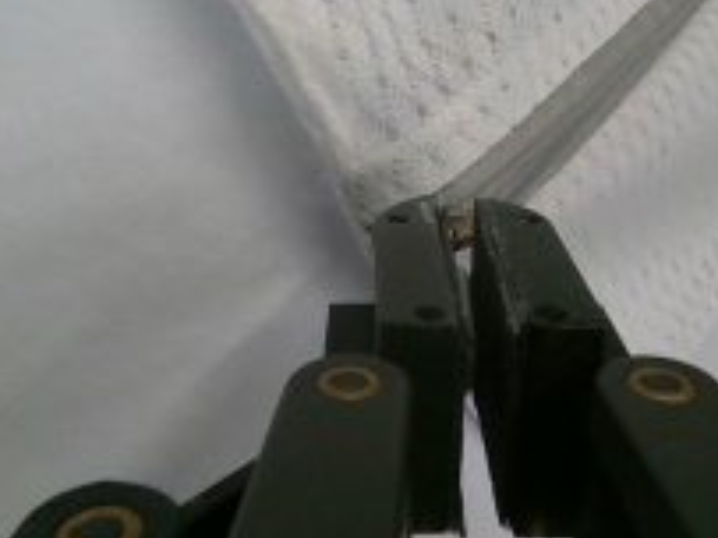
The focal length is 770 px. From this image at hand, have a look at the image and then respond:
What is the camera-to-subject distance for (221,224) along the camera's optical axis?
0.400ft

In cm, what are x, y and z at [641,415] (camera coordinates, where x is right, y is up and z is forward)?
(2.5, -1.3, 6.6)

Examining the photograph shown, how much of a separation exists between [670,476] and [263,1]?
0.09 meters

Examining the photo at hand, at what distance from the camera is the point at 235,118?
125 millimetres

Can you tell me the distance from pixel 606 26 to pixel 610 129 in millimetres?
25

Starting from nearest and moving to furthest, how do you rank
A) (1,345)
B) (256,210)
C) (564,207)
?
(1,345) → (256,210) → (564,207)

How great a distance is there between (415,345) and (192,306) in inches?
1.95

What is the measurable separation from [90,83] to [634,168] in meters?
0.12

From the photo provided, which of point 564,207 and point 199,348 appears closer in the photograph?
point 199,348

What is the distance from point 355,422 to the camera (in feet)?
0.22

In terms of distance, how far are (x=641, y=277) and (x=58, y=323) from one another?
0.428ft

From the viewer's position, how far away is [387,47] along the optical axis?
0.449 ft

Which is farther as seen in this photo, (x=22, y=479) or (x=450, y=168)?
(x=450, y=168)

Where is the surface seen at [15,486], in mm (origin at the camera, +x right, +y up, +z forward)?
(-46, -29, 104)

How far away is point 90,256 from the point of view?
0.11m

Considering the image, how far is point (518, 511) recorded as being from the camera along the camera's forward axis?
0.275 feet

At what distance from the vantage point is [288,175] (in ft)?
0.42

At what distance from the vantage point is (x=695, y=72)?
19.4cm

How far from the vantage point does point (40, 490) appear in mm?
106

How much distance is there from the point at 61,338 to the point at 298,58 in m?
0.06

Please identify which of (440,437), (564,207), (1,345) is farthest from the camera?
(564,207)

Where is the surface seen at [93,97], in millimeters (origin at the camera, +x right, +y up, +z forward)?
(-39, 25, 113)
